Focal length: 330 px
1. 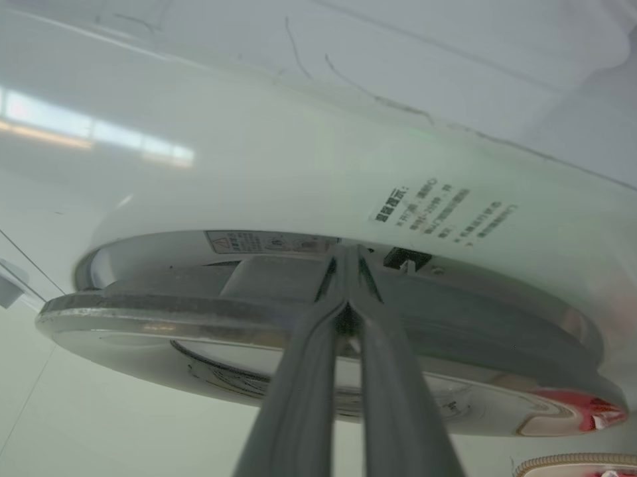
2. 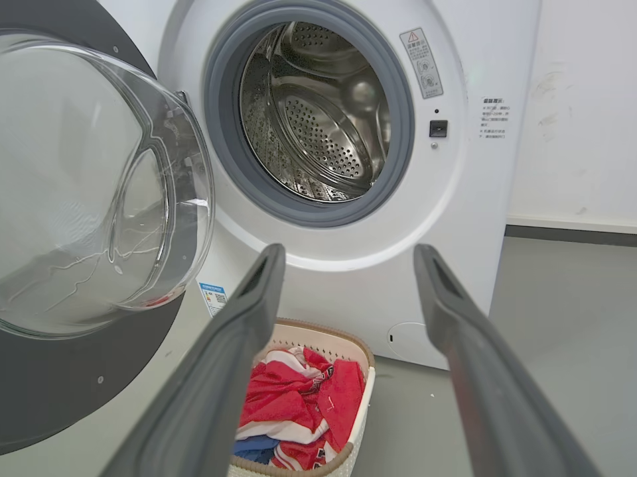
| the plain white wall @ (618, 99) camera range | 73.6 cm. |
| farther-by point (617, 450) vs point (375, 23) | 8.5 cm. |
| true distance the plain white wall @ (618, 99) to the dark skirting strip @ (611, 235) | 39.4 cm. |
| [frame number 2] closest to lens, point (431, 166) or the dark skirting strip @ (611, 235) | Point (431, 166). |
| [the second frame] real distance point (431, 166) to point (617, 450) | 54.3 cm. |
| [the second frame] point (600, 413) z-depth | 52.3 cm. |
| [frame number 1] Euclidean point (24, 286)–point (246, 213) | 25.4 cm. |
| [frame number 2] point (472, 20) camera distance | 33.0 cm. |
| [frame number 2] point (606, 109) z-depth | 75.4 cm. |
